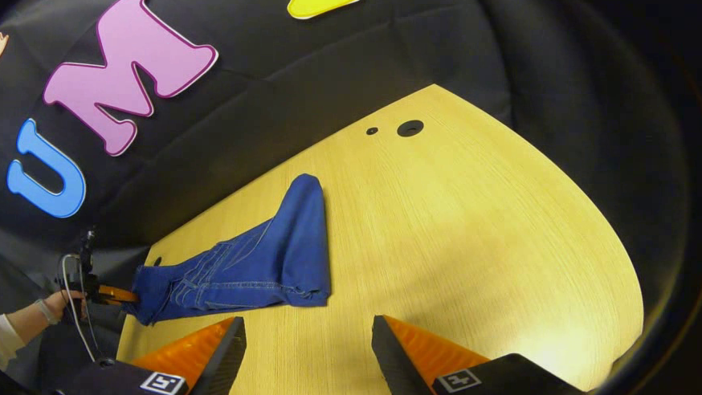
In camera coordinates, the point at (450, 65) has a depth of 51.9 centimetres.
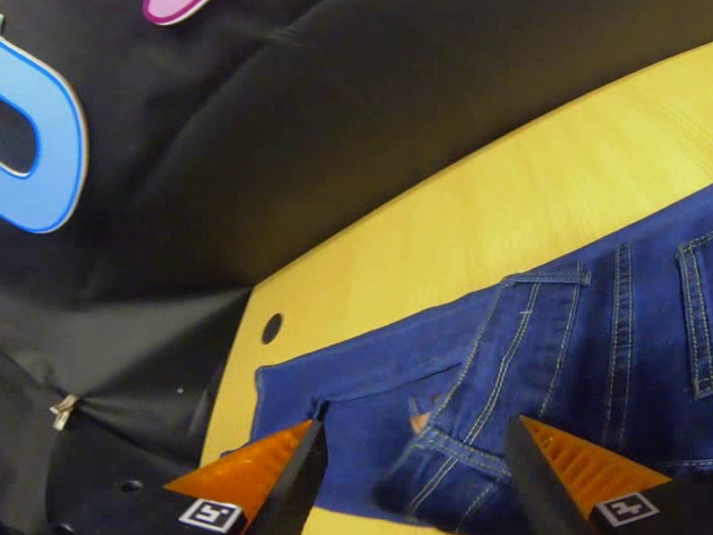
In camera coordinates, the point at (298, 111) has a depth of 31.2 centimetres.
